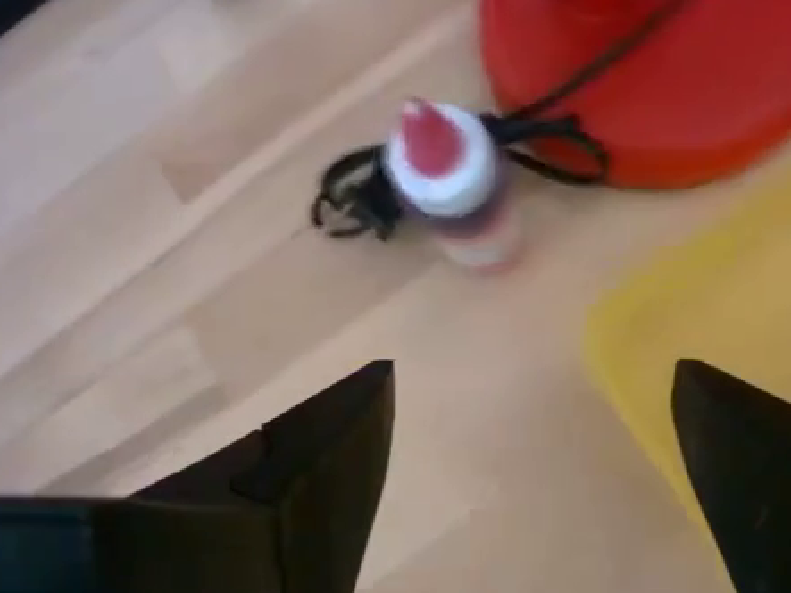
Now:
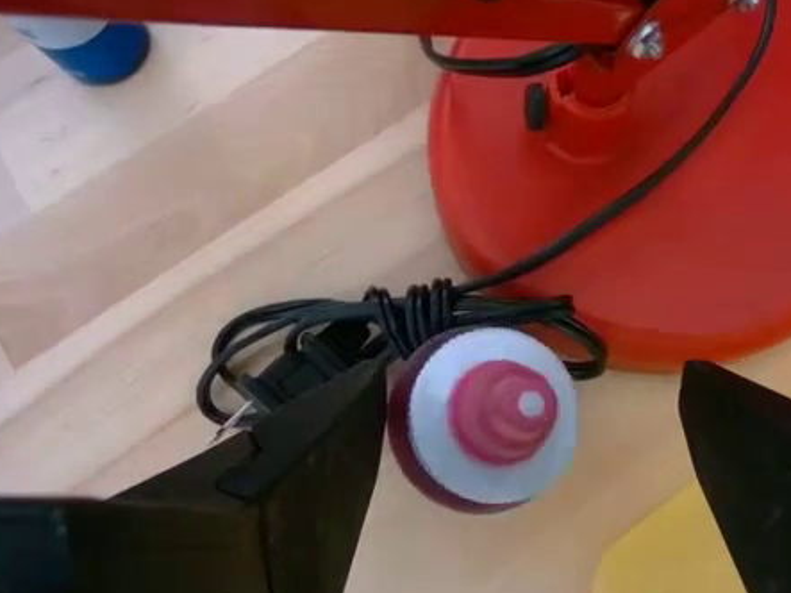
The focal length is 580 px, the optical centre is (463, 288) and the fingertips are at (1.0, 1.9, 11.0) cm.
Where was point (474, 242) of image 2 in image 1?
[509, 85]
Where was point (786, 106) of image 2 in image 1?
out of view
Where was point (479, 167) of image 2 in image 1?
[514, 27]
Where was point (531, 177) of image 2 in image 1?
[554, 34]
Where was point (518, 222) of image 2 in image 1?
[542, 68]
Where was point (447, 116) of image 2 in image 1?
out of view
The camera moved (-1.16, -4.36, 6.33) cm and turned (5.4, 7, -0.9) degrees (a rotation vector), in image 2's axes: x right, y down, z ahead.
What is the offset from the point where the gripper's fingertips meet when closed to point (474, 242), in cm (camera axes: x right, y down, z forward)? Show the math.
In image 1: (509, 85)
Lens distortion: small
Without the rotation = (509, 85) rotated by (-5.4, -7, 0.9) degrees = (440, 145)
Parallax in y = 145 - 242 = -97 px
Pixels from centre = 145 - 288 = -143 px
Depth = (focal length * move down - pixels from centre * move ahead) / parallax = (580 * (-4.36) - (-143) * 6.33) / (-97) = (-2528.8 - (-905.19)) / (-97) = -1623.61 / (-97) = 16.7 cm
Right of the camera = (x - centre x) * depth / focal length = (474 - 463) * 16.7 / 580 = 0.3 cm
Down from the camera = (y - centre y) * depth / focal length = (242 - 288) * 16.7 / 580 = -1.3 cm
Offset = (right, down, depth) - fingertips = (0.3, -1.3, 16.7) - (1.0, 1.9, 11.0) = (-0.7, -3.2, 5.7) cm
If I closed now, would that point be between the fingertips? no
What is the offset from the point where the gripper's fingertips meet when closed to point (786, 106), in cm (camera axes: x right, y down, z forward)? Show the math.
In image 1: out of view, so can't triangulate
Depth by eye ≈ 17.3 cm
Right of the camera = (x - centre x) * depth / focal length = (786 - 463) * 17.3 / 580 = 9.6 cm
Down from the camera = (y - centre y) * depth / focal length = (106 - 288) * 17.3 / 580 = -5.4 cm
Offset = (right, down, depth) - fingertips = (9.6, -5.4, 17.3) - (1.0, 1.9, 11.0) = (8.6, -7.3, 6.3) cm
If I closed now, would that point be between the fingertips? no
